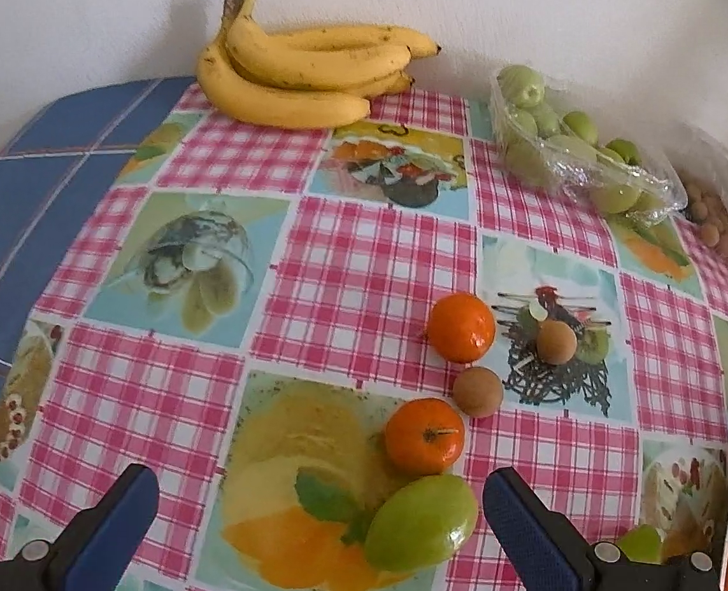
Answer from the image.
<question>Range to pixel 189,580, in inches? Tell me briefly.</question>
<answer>From where the picture was taken, pixel 189,580 is about 5.4 in away.</answer>
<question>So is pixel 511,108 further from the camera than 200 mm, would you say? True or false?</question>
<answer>true</answer>
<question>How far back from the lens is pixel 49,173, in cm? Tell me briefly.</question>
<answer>Along the camera's viewing axis, pixel 49,173 is 29.3 cm out.</answer>
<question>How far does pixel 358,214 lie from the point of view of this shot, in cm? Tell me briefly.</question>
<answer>In camera coordinates, pixel 358,214 has a depth of 26.3 cm.</answer>
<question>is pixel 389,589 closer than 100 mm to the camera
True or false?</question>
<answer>false</answer>
